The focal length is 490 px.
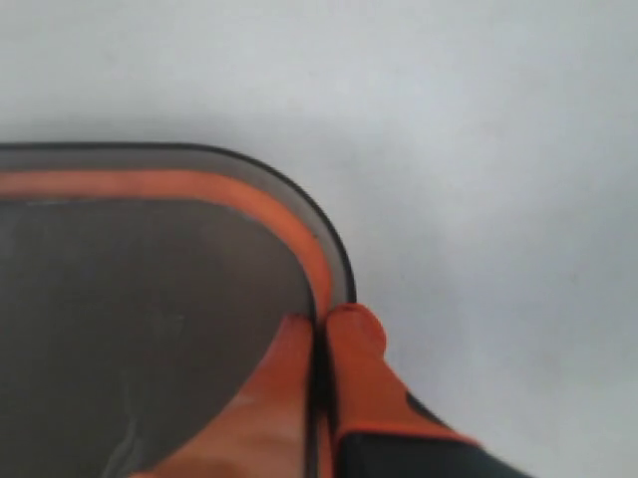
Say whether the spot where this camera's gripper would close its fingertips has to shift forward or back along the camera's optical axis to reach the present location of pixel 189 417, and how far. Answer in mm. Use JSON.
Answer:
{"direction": "forward", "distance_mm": 23}

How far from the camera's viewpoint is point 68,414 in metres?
0.140

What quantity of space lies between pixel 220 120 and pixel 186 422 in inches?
3.52

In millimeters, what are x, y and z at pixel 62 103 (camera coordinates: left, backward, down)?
(73, -142, -33)

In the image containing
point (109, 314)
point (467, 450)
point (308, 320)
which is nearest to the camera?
point (467, 450)

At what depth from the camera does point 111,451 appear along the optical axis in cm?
14.3

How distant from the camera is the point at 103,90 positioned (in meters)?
0.143

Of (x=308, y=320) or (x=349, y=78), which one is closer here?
(x=308, y=320)

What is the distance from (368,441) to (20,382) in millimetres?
116

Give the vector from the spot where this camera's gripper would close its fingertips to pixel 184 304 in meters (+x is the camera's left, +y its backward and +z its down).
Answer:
(0.039, -0.020, -0.009)

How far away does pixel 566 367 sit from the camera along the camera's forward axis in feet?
0.565

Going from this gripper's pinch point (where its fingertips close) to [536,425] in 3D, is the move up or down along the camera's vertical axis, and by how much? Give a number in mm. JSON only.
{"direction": "down", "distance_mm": 38}

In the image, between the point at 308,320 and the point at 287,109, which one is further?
the point at 287,109

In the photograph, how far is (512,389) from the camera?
0.169 metres

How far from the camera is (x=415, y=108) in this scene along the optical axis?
0.158 m

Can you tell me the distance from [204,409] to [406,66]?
4.76 inches

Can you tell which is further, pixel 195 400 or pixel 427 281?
pixel 427 281

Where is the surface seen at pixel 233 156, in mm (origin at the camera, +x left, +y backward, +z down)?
(26, -150, -19)

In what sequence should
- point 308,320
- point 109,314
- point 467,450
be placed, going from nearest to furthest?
1. point 467,450
2. point 308,320
3. point 109,314

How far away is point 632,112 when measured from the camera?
0.170 meters

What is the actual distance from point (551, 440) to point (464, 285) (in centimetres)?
6.5

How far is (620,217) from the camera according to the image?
17.2cm

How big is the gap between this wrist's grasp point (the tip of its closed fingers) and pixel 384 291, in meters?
0.047

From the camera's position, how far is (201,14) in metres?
0.146

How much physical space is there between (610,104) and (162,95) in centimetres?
14.7

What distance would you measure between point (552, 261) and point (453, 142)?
5.4cm

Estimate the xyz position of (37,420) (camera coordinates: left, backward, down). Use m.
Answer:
(0.079, -0.140, 0.057)
